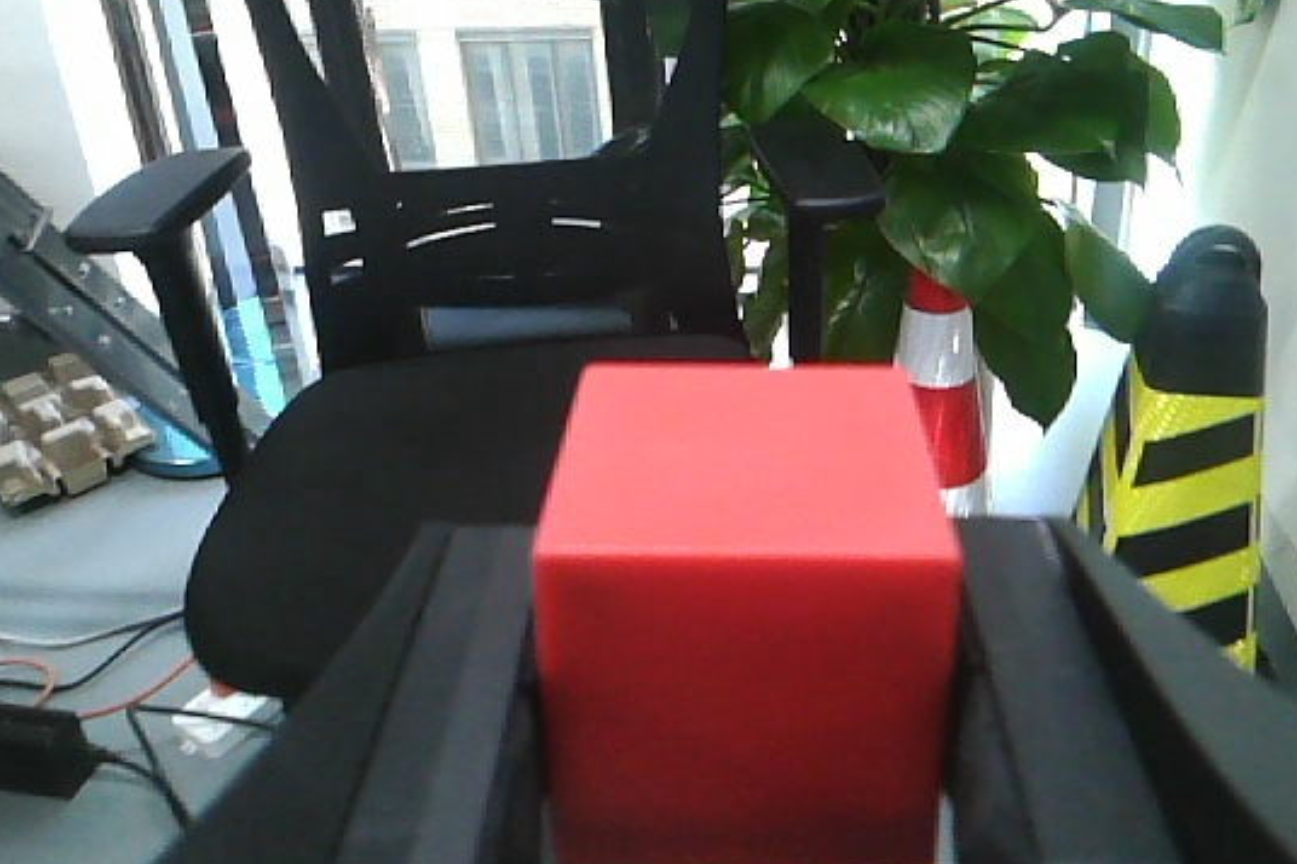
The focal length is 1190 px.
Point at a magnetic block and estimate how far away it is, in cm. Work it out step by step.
Position in the image: (748, 562)
Edges: (535, 617), (957, 617)
Size in pixels = 957 − 535 = 422 px
Actual size ≈ 3.1 cm
Distance = focal length × actual size ÷ size in pixels = 1190 × 3.1 ÷ 422 = 8.7 cm
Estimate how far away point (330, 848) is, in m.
0.072
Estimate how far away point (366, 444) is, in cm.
110.8
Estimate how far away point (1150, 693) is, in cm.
8.5
